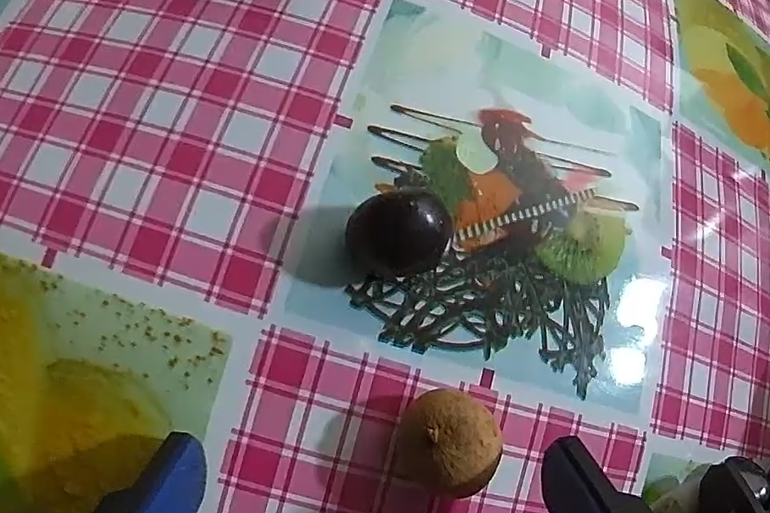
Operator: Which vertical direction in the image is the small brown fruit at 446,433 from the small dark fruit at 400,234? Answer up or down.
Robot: Down.
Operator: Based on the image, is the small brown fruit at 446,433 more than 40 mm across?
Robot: Nope.
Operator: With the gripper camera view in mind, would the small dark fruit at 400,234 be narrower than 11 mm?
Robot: Nope.
